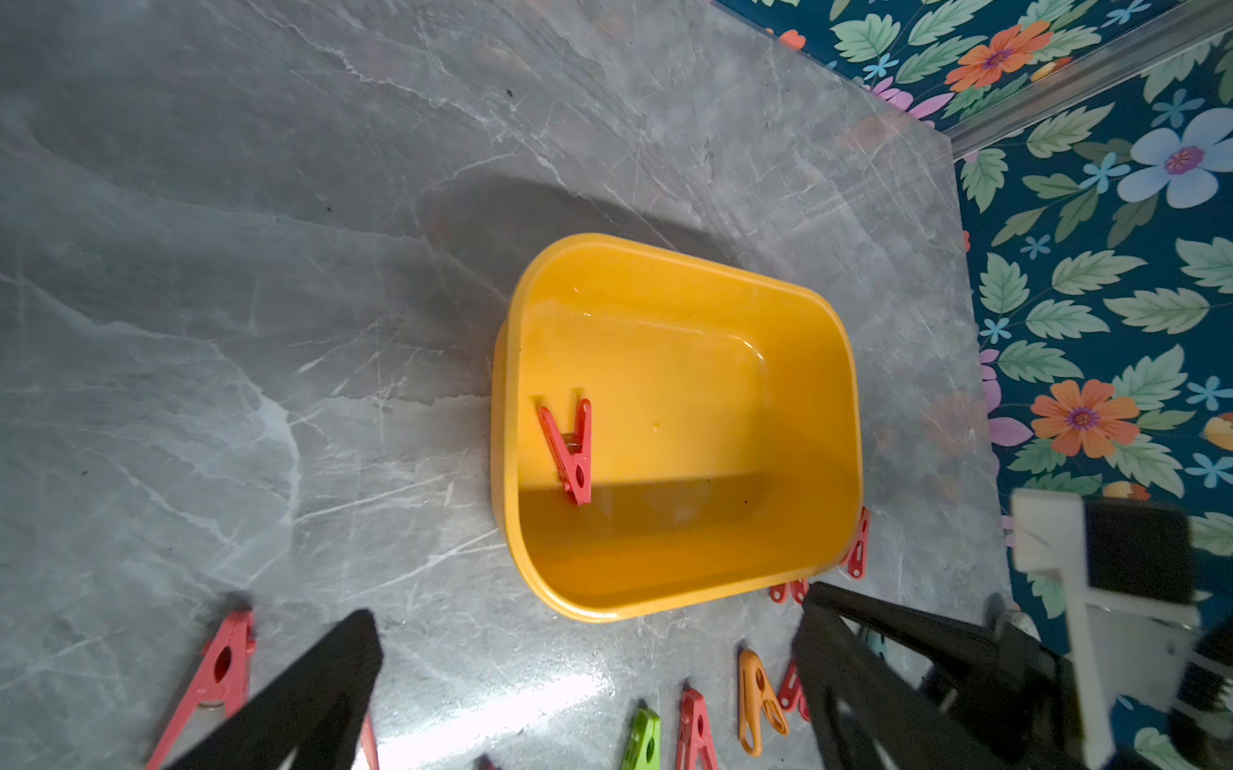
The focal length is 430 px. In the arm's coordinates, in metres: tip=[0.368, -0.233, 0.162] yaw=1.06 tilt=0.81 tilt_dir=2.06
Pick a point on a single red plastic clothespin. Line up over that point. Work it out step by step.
Single red plastic clothespin: at (562, 455)
Where the gripper would land: (455, 542)
Error right in the picture ≈ 0.052 m
Error up in the picture ≈ 0.041 m
Picture right, in the arm's axes = (cos(yaw), sin(yaw)) = (cos(1.06), sin(1.06)) = (0.489, 0.872)
Picture up, in the arm's axes = (-sin(yaw), cos(yaw)) = (-0.872, 0.489)
Move = error right * picture right + error up * picture up = 0.052 * (0.489, 0.872) + 0.041 * (-0.872, 0.489) = (-0.010, 0.065) m
Target = tip + move = (0.368, -0.233) + (-0.010, 0.065) = (0.358, -0.168) m
Length of the move = sqrt((-0.010)^2 + 0.065^2) = 0.066 m
Lined up to begin with (within 0.02 m)? 0.066 >= 0.02, so no
